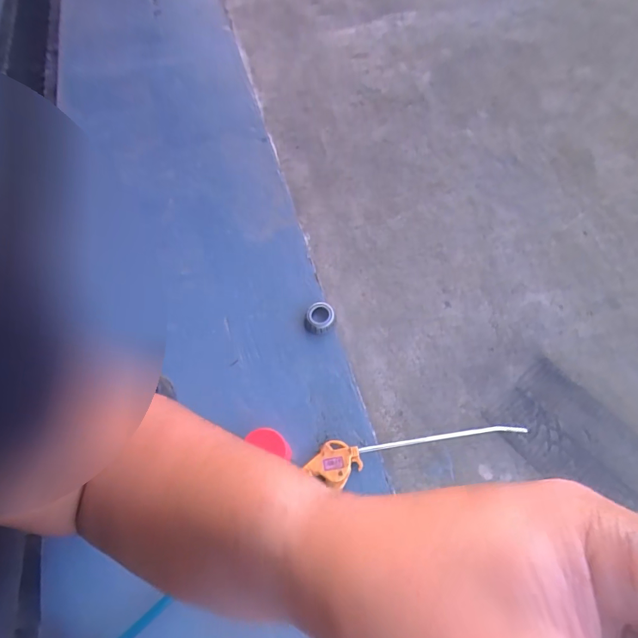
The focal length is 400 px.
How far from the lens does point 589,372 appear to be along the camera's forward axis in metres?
0.625

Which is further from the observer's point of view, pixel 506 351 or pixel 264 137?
pixel 264 137

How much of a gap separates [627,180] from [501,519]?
36.97 inches

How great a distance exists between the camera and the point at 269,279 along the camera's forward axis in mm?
735

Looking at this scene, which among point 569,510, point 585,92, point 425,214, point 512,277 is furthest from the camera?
point 585,92

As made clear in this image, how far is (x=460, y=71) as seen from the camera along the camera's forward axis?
1.022 meters

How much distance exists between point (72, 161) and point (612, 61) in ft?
4.352

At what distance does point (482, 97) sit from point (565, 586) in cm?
109.5

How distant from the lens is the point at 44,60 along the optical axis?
112.2cm

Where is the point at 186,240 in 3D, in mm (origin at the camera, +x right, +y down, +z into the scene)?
(-270, -161, 819)

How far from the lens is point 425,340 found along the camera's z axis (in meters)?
0.671

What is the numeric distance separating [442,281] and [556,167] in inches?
15.28

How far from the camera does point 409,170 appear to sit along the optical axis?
861 mm

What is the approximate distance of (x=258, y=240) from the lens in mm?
788

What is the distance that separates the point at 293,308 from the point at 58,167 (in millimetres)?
755

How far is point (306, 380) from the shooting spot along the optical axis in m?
0.643

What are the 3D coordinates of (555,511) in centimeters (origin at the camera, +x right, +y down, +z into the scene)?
(6.6, 5.4, 11.3)

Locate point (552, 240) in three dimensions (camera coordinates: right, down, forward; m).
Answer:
(0.441, -0.147, 0.756)

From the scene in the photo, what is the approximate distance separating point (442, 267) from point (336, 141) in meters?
0.397

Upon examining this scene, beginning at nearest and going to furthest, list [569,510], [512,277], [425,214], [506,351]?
1. [569,510]
2. [506,351]
3. [512,277]
4. [425,214]

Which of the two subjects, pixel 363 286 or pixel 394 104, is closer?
pixel 363 286

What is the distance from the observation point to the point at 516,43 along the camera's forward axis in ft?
3.413

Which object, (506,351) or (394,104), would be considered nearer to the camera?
(506,351)
